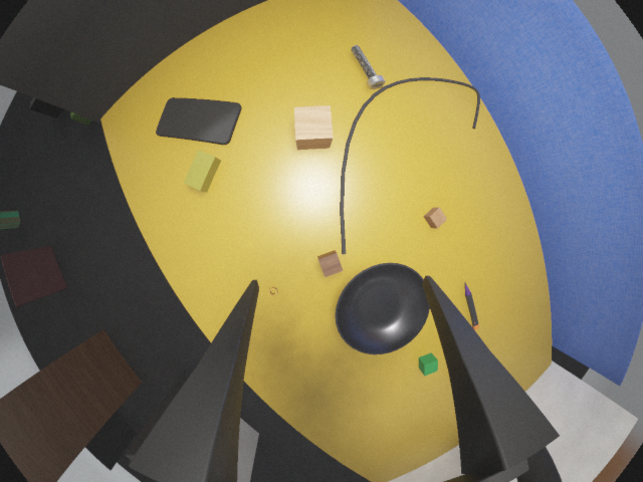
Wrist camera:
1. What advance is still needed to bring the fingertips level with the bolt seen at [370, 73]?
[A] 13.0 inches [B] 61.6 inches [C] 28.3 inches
A
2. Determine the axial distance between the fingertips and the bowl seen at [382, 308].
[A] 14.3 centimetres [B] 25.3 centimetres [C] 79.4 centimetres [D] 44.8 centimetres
A
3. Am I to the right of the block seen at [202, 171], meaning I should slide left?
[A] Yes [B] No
A
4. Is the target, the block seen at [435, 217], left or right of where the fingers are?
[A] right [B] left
A
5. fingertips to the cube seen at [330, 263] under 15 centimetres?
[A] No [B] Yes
A
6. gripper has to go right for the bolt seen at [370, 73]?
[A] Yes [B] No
A
